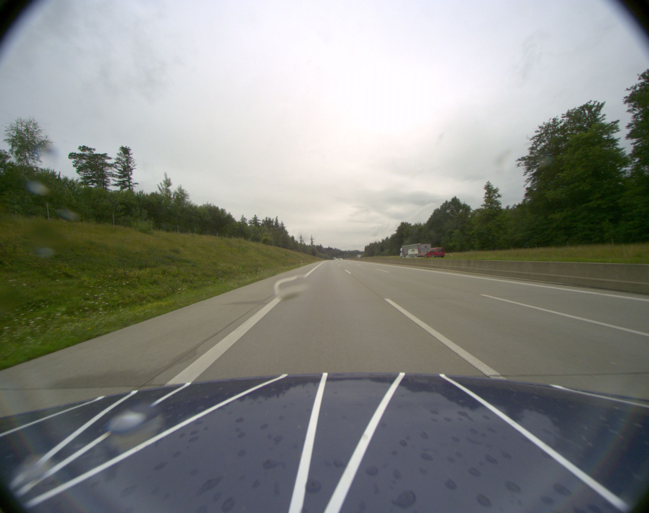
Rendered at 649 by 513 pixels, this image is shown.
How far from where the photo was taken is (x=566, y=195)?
4229 centimetres

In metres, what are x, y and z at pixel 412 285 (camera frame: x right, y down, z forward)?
(4.54, 1.38, 11.93)

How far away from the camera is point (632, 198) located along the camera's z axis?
117ft

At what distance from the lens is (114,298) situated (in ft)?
30.8

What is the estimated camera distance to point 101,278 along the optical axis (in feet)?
35.1

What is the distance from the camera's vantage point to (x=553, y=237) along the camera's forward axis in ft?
154

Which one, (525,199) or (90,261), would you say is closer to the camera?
(90,261)

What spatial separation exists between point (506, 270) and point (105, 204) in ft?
137

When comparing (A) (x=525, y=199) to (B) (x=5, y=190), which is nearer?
(B) (x=5, y=190)

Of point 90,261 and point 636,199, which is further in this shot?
point 636,199

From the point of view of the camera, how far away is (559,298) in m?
7.77

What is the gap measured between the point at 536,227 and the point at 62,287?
2738 inches

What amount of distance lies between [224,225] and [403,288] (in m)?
67.2

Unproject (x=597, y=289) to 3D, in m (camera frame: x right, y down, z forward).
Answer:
(10.73, 1.20, 9.00)

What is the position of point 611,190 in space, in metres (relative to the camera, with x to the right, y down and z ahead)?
(47.98, -11.55, 38.29)

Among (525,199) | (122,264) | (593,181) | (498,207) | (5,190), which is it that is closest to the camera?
(122,264)

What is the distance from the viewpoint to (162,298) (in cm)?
1093

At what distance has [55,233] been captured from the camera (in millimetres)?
14049

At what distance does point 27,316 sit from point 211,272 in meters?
12.0

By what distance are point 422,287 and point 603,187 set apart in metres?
52.4

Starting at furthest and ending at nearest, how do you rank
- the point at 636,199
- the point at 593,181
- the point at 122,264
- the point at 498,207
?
the point at 498,207, the point at 593,181, the point at 636,199, the point at 122,264

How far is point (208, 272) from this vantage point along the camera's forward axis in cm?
1794

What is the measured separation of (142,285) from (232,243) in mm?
34482
